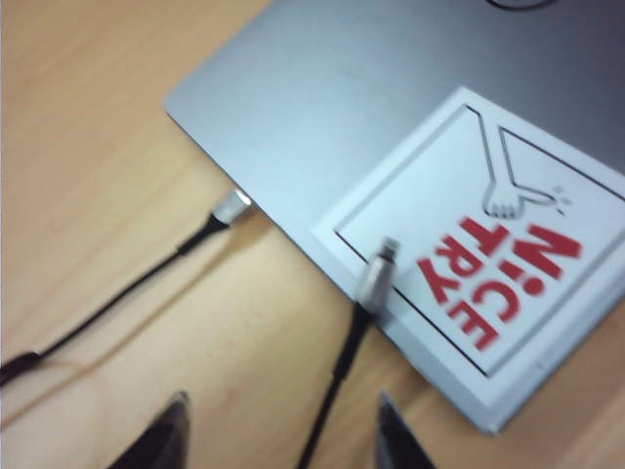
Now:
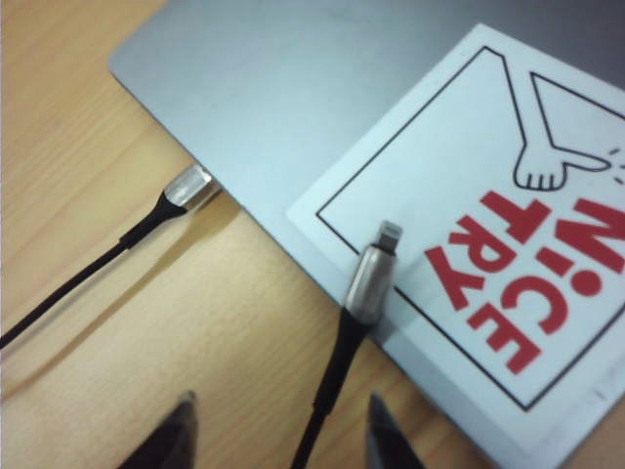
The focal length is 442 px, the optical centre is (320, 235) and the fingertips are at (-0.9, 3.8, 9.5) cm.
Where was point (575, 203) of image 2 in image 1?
[528, 228]
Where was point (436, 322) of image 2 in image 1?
[424, 314]
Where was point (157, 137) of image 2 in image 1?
[202, 164]
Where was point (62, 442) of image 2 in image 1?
[125, 412]
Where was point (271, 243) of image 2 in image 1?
[298, 253]
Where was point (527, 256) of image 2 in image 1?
[492, 266]
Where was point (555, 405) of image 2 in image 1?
[508, 374]
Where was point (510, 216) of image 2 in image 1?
[479, 236]
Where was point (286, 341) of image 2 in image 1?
[310, 329]
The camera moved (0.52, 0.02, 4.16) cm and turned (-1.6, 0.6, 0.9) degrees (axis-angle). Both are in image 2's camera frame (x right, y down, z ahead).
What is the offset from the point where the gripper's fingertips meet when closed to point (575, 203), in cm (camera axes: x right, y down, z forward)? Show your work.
Match in image 1: (528, 228)
Lens distortion: small
Without the rotation = (528, 228) rotated by (1.6, -0.6, -0.9) degrees = (522, 212)
Disparity in x = 522 − 575 = -53 px
Pixels from centre = 522 − 320 = 202 px
Depth = (focal length × move right − pixels from centre × move ahead) ÷ disparity = (442 × 0.52 − 202 × 4.16) ÷ (-53) = (229.84 − 840.32) ÷ (-53) = -610.48 ÷ (-53) = 11.5 cm
Right of the camera = (x − centre x) × depth ÷ focal length = (575 − 320) × 11.5 ÷ 442 = 6.6 cm
Down from the camera = (y − centre y) × depth ÷ focal length = (203 − 235) × 11.5 ÷ 442 = -0.8 cm
Offset = (right, down, depth) − fingertips = (6.6, -0.8, 11.5) − (-0.9, 3.8, 9.5) = (7.5, -4.6, 2.0) cm
Between the fingers? no
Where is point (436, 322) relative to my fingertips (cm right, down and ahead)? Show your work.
Match in image 1: (424, 314)
Lens distortion: small
Without the rotation = (424, 314) rotated by (1.6, -0.6, -0.9) degrees = (420, 300)
Disparity in y = 300 − 322 = -22 px
Pixels from centre = 300 − 235 = 65 px
Depth = (focal length × move down − pixels from centre × move ahead) ÷ disparity = (442 × 0.02 − 65 × 4.16) ÷ (-22) = (8.84 − 270.4) ÷ (-22) = -261.56 ÷ (-22) = 11.9 cm
Right of the camera = (x − centre x) × depth ÷ focal length = (436 − 320) × 11.9 ÷ 442 = 3.1 cm
Down from the camera = (y − centre y) × depth ÷ focal length = (322 − 235) × 11.9 ÷ 442 = 2.3 cm
Offset = (right, down, depth) − fingertips = (3.1, 2.3, 11.9) − (-0.9, 3.8, 9.5) = (4.0, -1.5, 2.4) cm
Between the fingers? no
